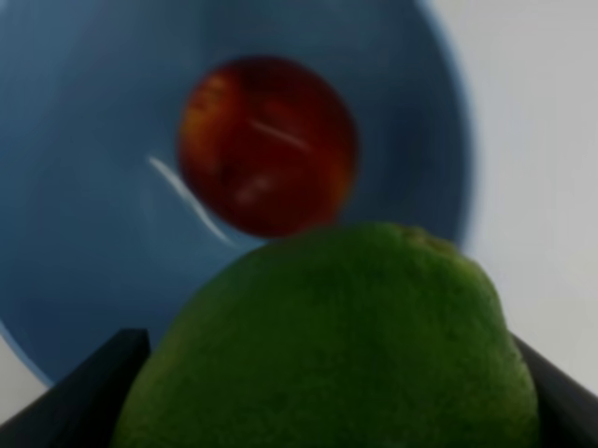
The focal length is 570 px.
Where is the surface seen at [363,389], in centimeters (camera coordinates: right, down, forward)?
(0.8, 2.1, 7.3)

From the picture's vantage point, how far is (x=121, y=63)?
0.854 feet

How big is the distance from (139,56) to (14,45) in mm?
54

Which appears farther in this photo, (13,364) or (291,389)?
(13,364)

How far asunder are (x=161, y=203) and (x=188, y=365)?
0.218 meters

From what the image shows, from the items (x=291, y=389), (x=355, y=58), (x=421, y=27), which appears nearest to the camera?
(x=291, y=389)

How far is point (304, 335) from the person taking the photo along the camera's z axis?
0.076m

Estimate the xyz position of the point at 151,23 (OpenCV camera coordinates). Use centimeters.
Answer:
(-6.7, -9.0, 25.7)

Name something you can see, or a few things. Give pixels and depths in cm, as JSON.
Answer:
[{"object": "bowl", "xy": [84, 140], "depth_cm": 26.4}, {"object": "lime", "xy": [336, 345], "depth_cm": 7.5}, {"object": "apple", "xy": [266, 146], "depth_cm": 21.5}]

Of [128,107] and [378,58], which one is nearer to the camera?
[378,58]

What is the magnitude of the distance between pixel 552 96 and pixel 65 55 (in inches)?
8.71

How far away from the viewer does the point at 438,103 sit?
0.204 metres

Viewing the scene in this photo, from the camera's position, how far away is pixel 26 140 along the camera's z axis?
24.4 cm

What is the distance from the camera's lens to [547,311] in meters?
0.269

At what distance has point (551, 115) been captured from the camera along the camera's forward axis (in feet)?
0.895

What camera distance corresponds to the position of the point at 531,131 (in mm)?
274

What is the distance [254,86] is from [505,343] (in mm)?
149

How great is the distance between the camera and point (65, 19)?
0.236 metres
